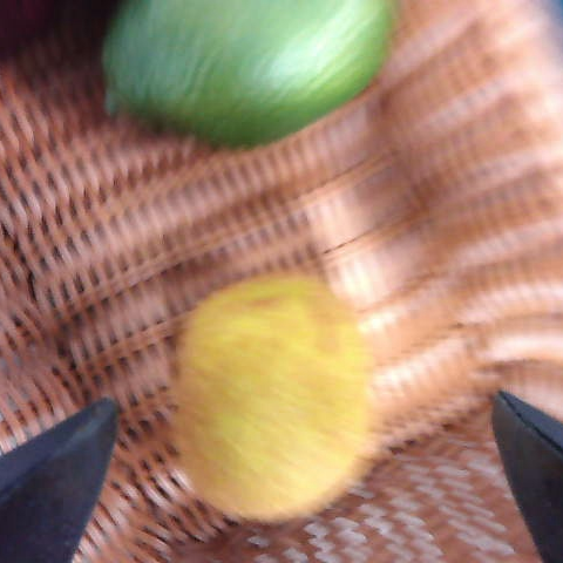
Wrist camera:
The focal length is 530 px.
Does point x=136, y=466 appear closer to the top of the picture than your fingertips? No.
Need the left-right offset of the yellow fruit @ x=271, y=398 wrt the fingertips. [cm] About 1.0 centimeters left.
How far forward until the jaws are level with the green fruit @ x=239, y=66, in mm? Approx. 41 millimeters.
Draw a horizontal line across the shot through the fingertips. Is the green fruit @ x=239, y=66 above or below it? The green fruit @ x=239, y=66 appears above the fingertips in the shot.
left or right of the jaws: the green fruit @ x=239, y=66 The green fruit @ x=239, y=66? left.
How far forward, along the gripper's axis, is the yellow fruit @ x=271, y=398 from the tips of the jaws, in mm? About 12 millimeters, forward only.
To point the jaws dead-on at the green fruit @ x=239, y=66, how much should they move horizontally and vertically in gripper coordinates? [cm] It's 1.8 centimeters left and 7.5 centimeters up in the gripper's frame.
